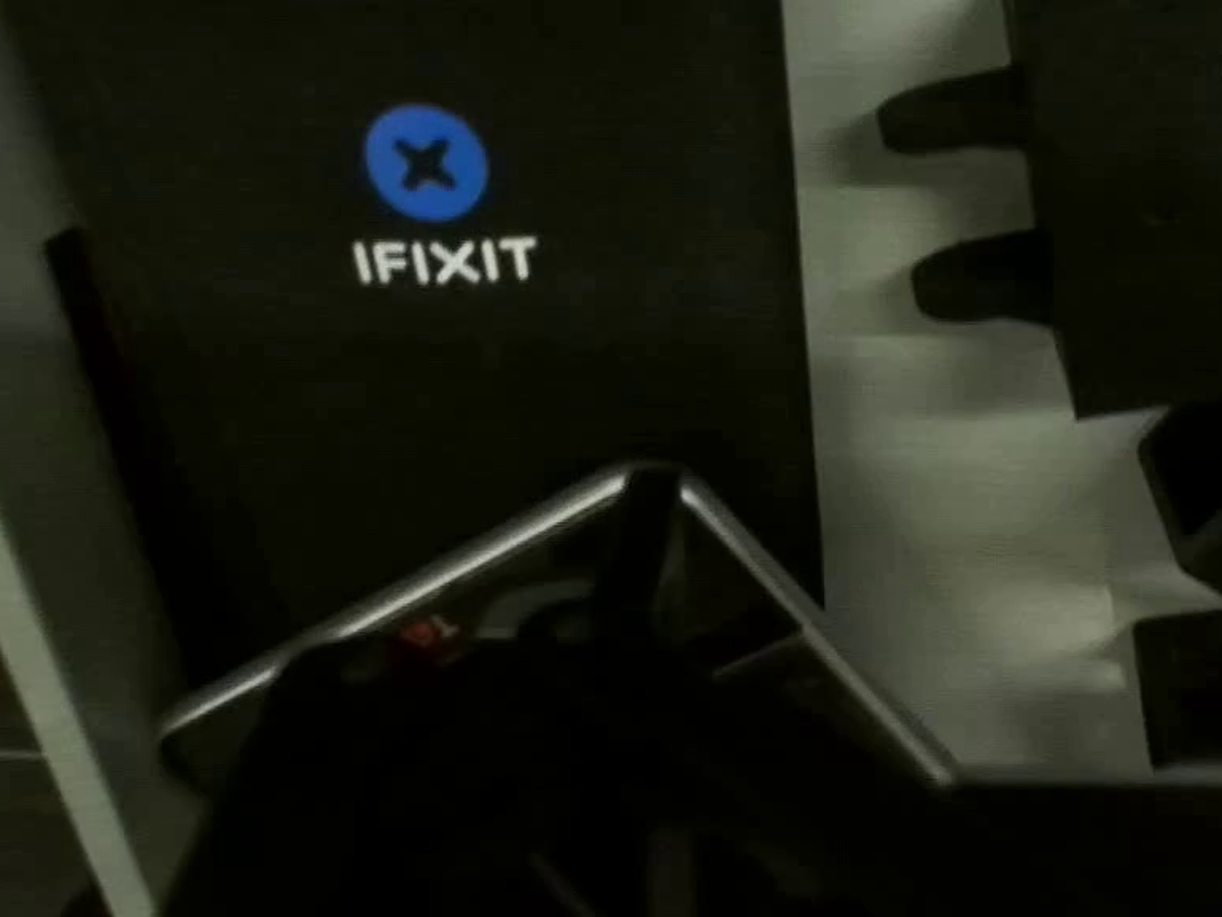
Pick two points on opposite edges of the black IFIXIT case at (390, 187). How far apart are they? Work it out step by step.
Real size ≈ 12.6 cm
Opposite edges: (77, 209), (790, 161)
Size in pixels = √((790 − 77)² + (209 − 161)²) = 715 px
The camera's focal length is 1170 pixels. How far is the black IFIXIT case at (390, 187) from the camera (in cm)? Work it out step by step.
Depth = focal length × real size ÷ size in pixels = 1170 × 12.6 ÷ 715 = 20.6 cm
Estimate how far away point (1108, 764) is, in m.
0.292
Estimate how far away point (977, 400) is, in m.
0.250
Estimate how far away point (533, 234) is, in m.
0.206
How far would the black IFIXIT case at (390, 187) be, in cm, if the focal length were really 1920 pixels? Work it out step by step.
Depth = focal length × real size ÷ size in pixels = 1920 × 12.6 ÷ 715 = 33.8 cm
